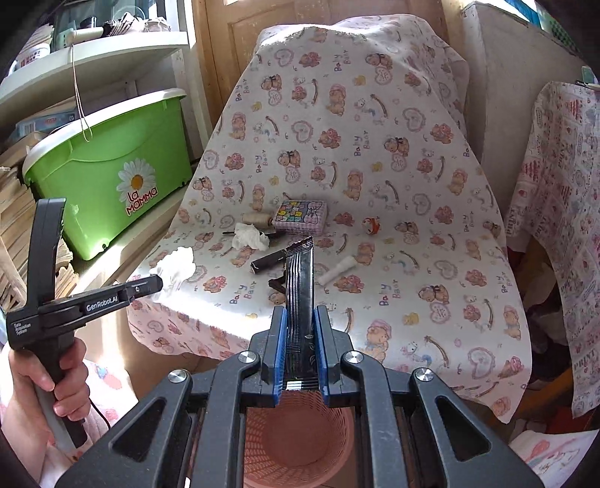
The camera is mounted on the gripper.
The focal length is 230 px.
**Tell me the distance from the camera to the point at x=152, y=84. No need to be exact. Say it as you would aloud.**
forty-seven centimetres

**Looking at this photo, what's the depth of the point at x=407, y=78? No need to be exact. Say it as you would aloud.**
twenty-two centimetres

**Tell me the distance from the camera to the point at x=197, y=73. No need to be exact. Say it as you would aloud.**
forty-three centimetres

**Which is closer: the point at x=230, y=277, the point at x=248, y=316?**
the point at x=248, y=316

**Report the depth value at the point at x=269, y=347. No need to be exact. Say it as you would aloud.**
nine centimetres

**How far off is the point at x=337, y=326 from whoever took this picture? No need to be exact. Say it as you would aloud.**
twenty-two centimetres

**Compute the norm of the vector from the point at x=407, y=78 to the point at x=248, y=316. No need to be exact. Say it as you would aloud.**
thirty-seven centimetres

